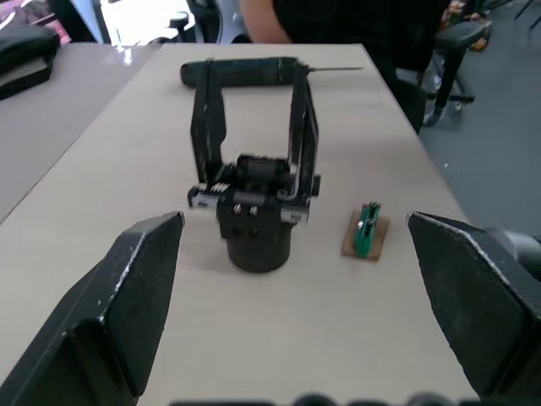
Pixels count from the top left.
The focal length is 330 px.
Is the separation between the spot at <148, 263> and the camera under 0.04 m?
no
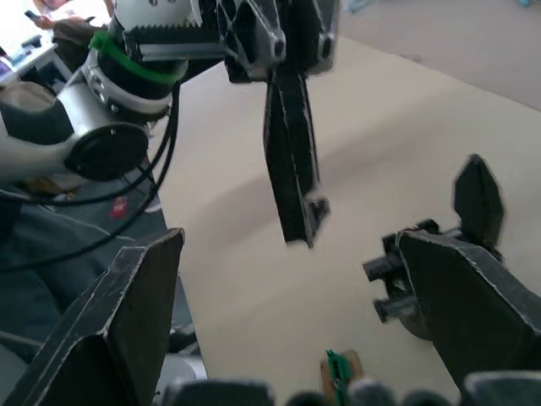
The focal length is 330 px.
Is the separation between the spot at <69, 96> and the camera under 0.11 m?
no
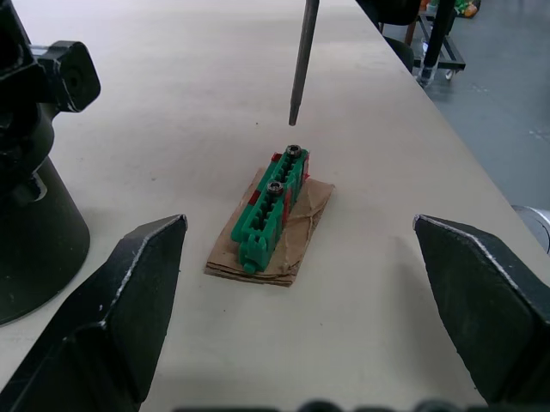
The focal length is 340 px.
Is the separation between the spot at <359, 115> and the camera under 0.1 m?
no
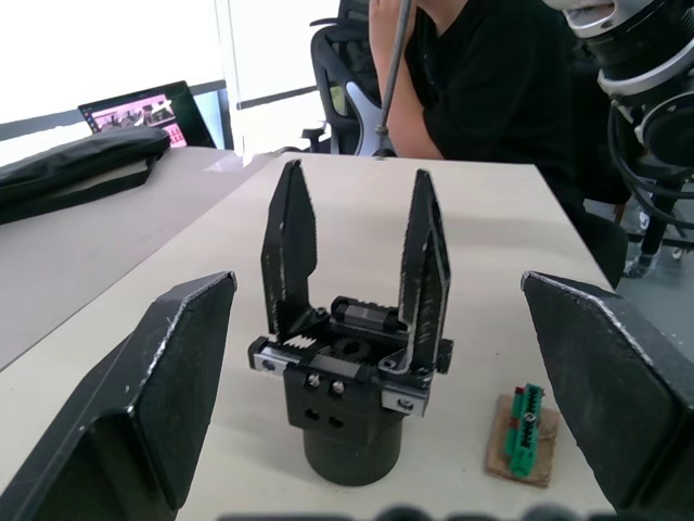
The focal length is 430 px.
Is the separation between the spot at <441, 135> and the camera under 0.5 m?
no
